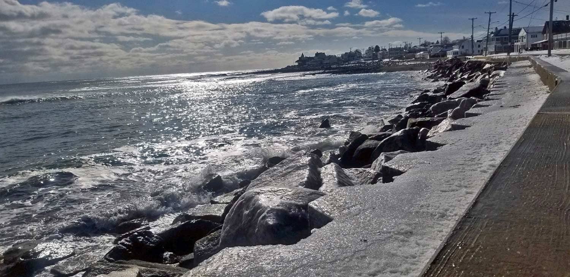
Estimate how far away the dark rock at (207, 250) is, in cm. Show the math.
Opposite edges: (221, 229), (194, 266)
Physical size: about 43.0 cm
Size in the image = sqrt((221 - 194)^2 + (266 - 229)^2) = 46 px
Focal length: about 360 px
Distance = focal length * physical size / size in the image = 360 * 43.0 / 46 = 336.5 cm
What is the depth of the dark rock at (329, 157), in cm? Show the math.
Opposite edges: (320, 157), (338, 157)
Physical size: about 34.9 cm
Size in the image = 338 - 320 = 18 px
Distance = focal length * physical size / size in the image = 360 * 34.9 / 18 = 698.0 cm
